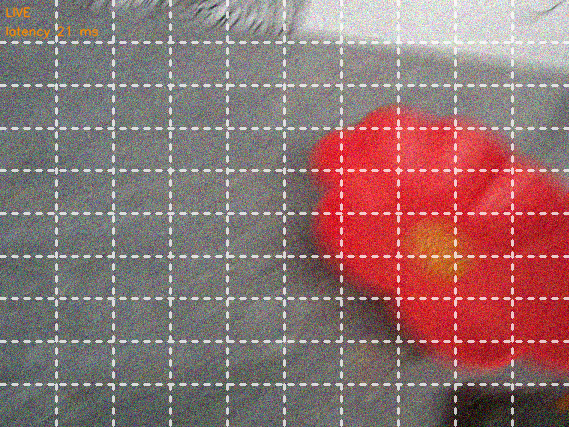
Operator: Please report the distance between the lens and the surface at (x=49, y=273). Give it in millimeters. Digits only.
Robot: 276
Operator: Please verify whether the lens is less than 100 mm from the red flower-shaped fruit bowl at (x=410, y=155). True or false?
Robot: False.
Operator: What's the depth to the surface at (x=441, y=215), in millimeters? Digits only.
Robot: 355
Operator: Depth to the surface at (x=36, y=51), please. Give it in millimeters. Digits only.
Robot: 425
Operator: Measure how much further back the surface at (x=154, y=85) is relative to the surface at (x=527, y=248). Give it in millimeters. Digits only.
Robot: 98
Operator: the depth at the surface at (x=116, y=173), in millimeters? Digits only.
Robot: 338
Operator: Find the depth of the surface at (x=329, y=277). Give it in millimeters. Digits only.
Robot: 297
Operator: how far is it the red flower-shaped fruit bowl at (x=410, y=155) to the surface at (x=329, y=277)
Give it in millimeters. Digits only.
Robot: 154
